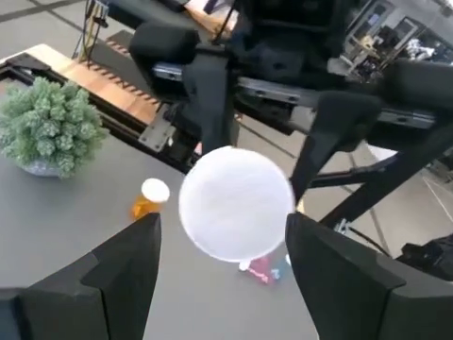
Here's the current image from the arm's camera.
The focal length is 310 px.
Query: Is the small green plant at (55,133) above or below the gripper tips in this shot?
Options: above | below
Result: above
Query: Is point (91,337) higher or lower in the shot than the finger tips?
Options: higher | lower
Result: lower
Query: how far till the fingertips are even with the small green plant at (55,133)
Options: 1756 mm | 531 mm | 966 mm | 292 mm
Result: 292 mm
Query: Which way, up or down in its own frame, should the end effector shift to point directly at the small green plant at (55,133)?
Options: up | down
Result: down
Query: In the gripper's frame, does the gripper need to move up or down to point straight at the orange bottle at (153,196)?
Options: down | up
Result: down
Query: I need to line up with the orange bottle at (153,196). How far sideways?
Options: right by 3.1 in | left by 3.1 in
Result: left by 3.1 in
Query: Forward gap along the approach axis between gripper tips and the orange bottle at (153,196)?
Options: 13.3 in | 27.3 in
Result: 13.3 in
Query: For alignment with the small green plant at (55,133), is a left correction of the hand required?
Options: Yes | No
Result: Yes
